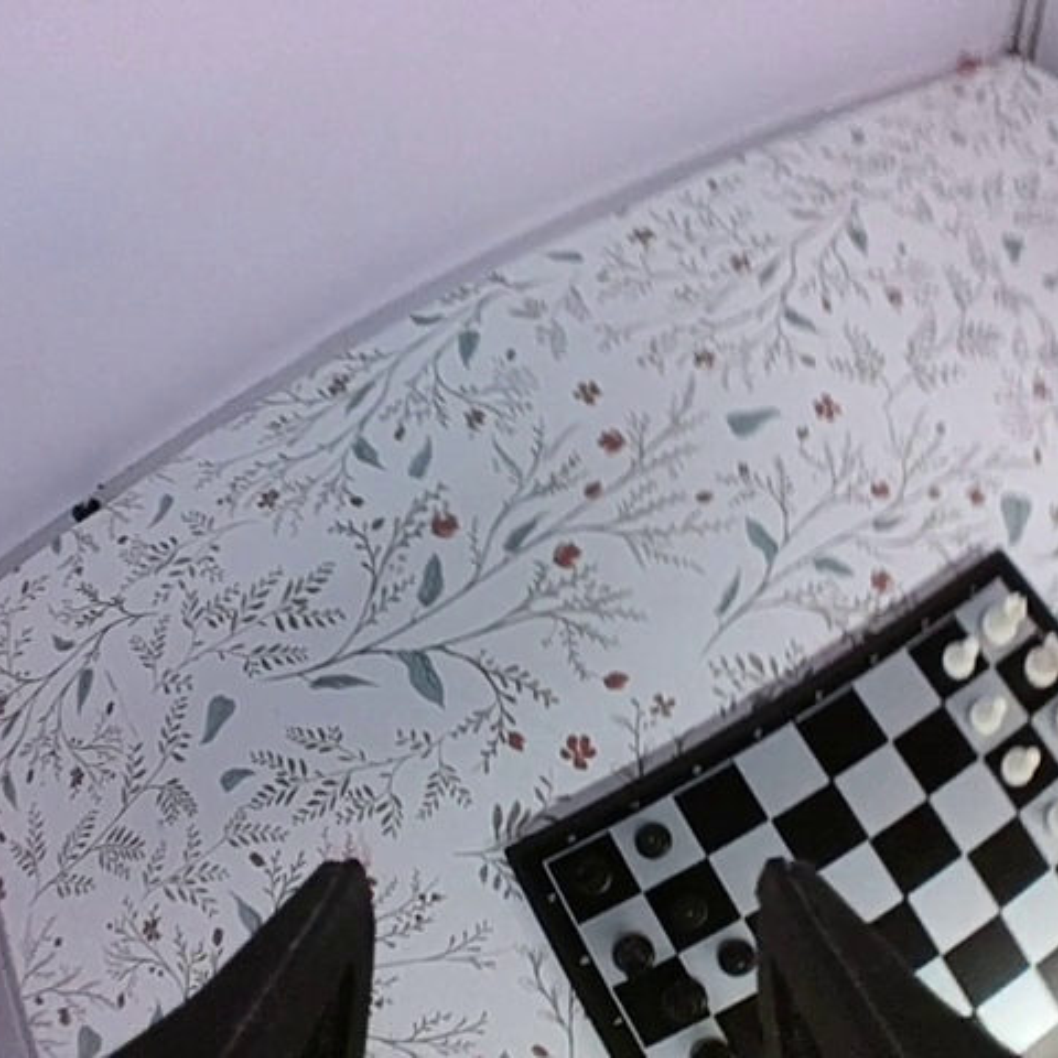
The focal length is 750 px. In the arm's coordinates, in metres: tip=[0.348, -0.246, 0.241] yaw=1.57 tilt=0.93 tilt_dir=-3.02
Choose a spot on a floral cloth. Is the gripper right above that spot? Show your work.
Floral cloth: at (556, 516)
Where the gripper would land: (654, 884)
Gap right in the image: about -0.048 m
Gap up in the image: about 0.194 m
Image right, in the arm's axes = (cos(yaw), sin(yaw)) = (cos(1.57), sin(1.57)) = (0.001, 1.000)
Image up, in the arm's axes = (-sin(yaw), cos(yaw)) = (-1.000, 0.001)
Move = gap right * image right + gap up * image up = -0.048 * (0.001, 1.000) + 0.194 * (-1.000, 0.001) = (-0.194, -0.048) m
New position = tip + move = (0.348, -0.246) + (-0.194, -0.048) = (0.154, -0.294) m
Distance to move = sqrt((-0.194)^2 + (-0.048)^2) = 0.200 m
Lined up (within 0.02 m)? 0.200 >= 0.02, so no
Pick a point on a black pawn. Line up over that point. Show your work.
Black pawn: at (653, 838)
Where the gripper would land: (654, 884)
Gap right in the image: about 0.000 m
Gap up in the image: about 0.021 m
Image right, in the arm's axes = (cos(yaw), sin(yaw)) = (cos(1.57), sin(1.57)) = (0.001, 1.000)
Image up, in the arm's axes = (-sin(yaw), cos(yaw)) = (-1.000, 0.001)
Move = gap right * image right + gap up * image up = 0.000 * (0.001, 1.000) + 0.021 * (-1.000, 0.001) = (-0.021, 0.000) m
New position = tip + move = (0.348, -0.246) + (-0.021, 0.000) = (0.327, -0.246) m
Distance to move = sqrt((-0.021)^2 + 0.000^2) = 0.021 m
Lined up before the move (within 0.02 m)? 0.021 >= 0.02, so no
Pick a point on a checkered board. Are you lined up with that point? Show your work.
Checkered board: at (860, 776)
Where the gripper would land: (654, 884)
Gap right in the image: about 0.093 m
Gap up in the image: about 0.041 m
Image right, in the arm's axes = (cos(yaw), sin(yaw)) = (cos(1.57), sin(1.57)) = (0.001, 1.000)
Image up, in the arm's axes = (-sin(yaw), cos(yaw)) = (-1.000, 0.001)
Move = gap right * image right + gap up * image up = 0.093 * (0.001, 1.000) + 0.041 * (-1.000, 0.001) = (-0.041, 0.093) m
New position = tip + move = (0.348, -0.246) + (-0.041, 0.093) = (0.307, -0.153) m
Distance to move = sqrt((-0.041)^2 + 0.093^2) = 0.102 m
Lined up (within 0.02 m)? 0.102 >= 0.02, so no
